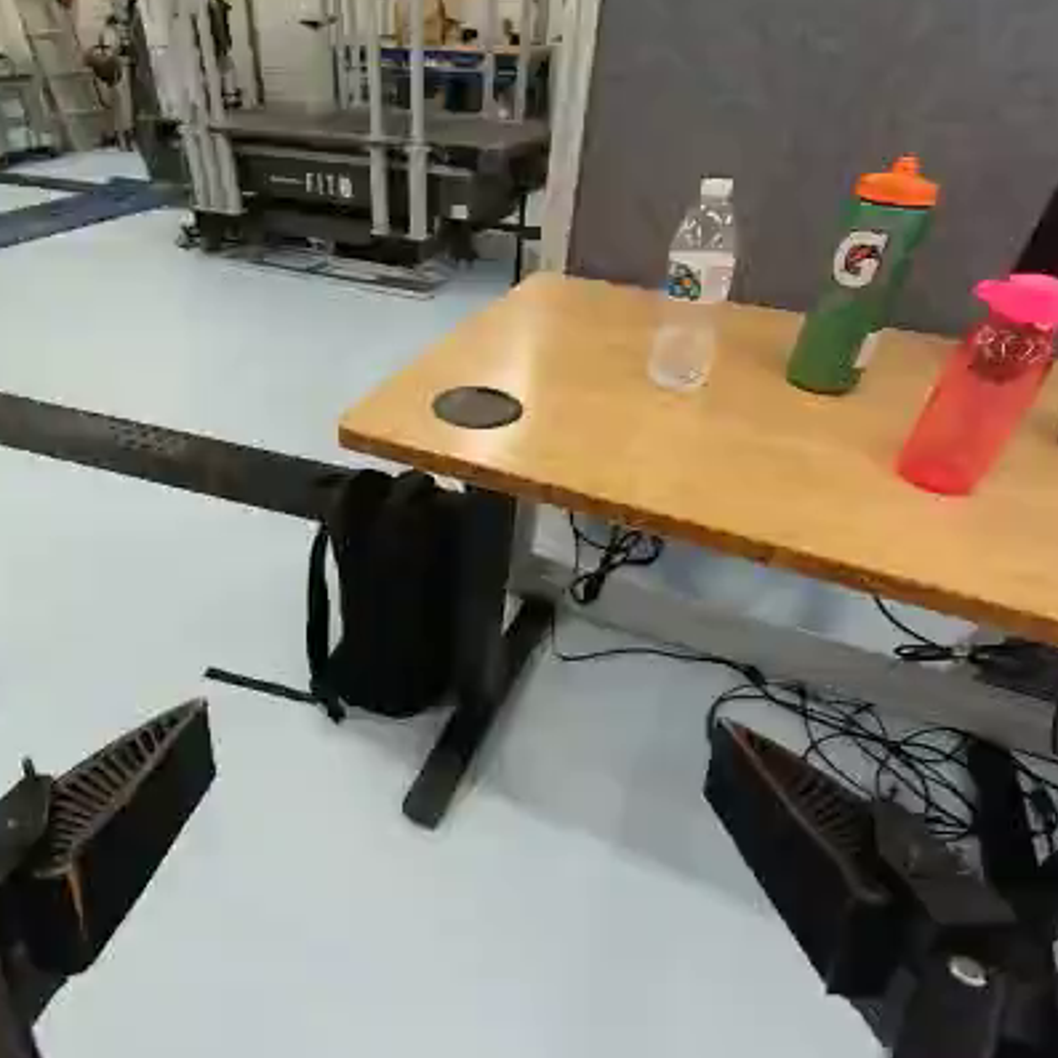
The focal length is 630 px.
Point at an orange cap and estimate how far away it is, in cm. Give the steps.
Pixel: (896, 187)
Opposite edges: (859, 181), (928, 181)
Apparent size = 928 - 859 = 69 px
Real size ≈ 6.2 cm
Depth = focal length × real size / apparent size = 630 × 6.2 / 69 = 56.6 cm
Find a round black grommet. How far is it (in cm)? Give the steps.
Pixel: (478, 409)
Opposite edges: (433, 409), (521, 409)
Apparent size = 521 - 433 = 88 px
Real size ≈ 8.9 cm
Depth = focal length × real size / apparent size = 630 × 8.9 / 88 = 63.7 cm
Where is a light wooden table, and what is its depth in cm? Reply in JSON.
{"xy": [619, 345], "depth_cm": 79.8}
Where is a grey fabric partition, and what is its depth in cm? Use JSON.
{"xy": [782, 78], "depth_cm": 77.6}
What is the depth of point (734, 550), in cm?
50.6
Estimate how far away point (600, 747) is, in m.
1.114
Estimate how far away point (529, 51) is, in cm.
455.6
